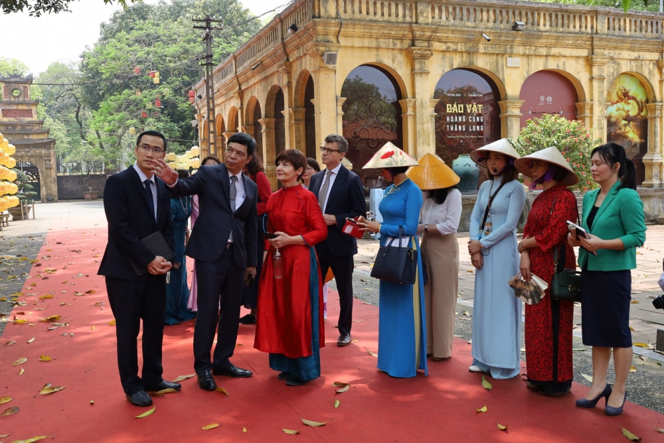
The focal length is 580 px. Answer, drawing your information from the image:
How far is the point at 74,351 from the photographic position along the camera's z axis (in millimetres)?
5637

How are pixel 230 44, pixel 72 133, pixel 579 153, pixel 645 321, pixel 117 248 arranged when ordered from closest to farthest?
1. pixel 117 248
2. pixel 645 321
3. pixel 579 153
4. pixel 230 44
5. pixel 72 133

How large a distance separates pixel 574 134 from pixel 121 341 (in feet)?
42.0

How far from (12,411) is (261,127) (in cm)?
1735

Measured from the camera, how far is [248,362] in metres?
5.20

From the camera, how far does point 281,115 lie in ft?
61.3

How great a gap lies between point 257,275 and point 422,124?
33.9 ft

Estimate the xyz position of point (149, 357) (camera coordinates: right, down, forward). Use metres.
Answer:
(-1.36, 1.01, 4.34)

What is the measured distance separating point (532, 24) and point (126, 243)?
1551 cm

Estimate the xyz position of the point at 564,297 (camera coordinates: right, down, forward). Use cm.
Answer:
(161, 53, 406)

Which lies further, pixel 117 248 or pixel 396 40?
pixel 396 40

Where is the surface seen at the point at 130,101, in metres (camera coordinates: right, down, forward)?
(-13.94, -8.31, 40.38)

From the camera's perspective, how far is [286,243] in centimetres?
447

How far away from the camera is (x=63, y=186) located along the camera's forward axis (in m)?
50.0

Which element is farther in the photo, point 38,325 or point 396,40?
point 396,40

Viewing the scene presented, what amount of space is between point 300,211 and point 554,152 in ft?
6.35

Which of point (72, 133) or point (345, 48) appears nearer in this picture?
point (345, 48)

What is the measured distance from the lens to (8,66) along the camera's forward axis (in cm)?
7231

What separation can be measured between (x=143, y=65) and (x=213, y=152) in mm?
18961

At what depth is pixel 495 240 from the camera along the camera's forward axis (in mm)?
4617

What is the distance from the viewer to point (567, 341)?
13.6 feet

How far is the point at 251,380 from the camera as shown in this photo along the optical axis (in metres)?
4.72

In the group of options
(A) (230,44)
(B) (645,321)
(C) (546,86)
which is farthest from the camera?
(A) (230,44)
